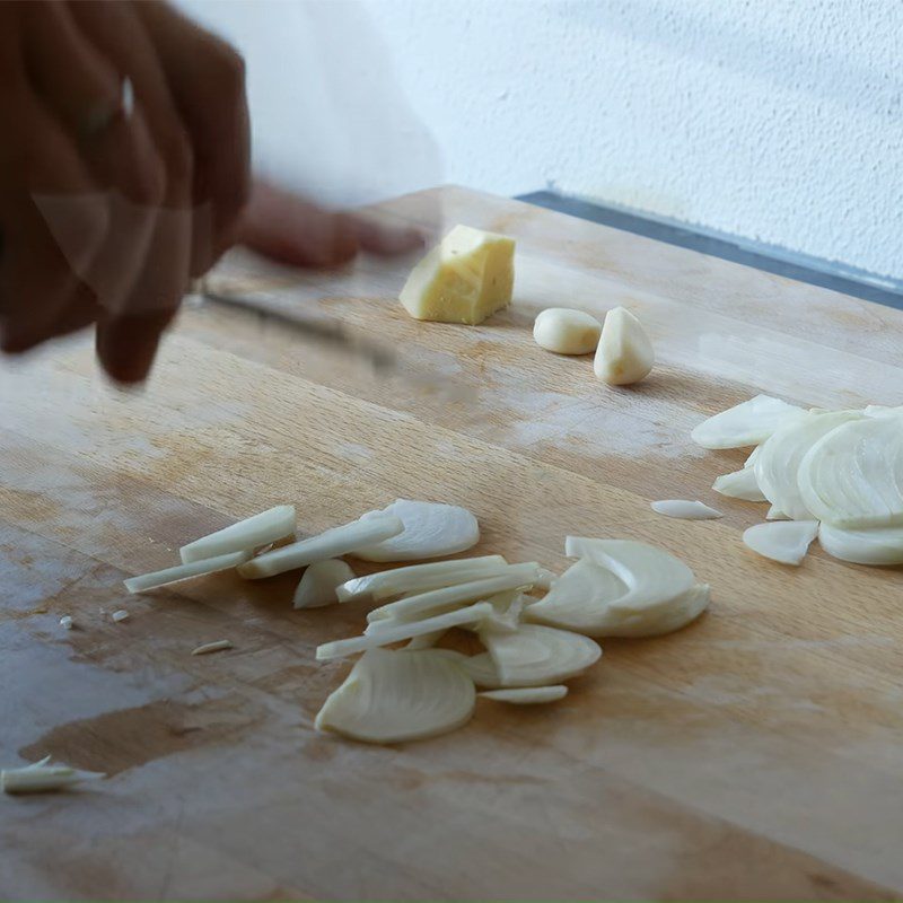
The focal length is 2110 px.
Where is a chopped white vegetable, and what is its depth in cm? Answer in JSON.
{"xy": [602, 608], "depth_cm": 46.6}
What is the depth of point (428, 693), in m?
0.437
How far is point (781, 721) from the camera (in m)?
0.436
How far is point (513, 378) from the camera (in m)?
0.592
